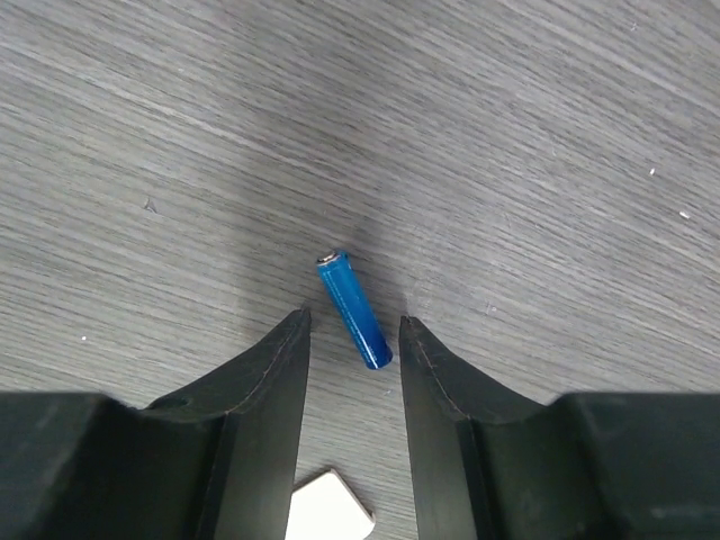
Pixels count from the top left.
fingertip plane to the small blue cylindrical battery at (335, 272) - 0.3in
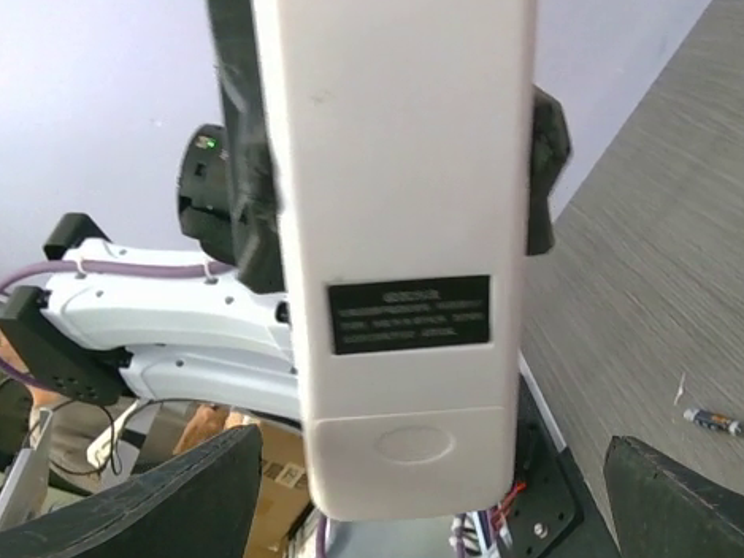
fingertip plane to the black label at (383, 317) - 0.6in
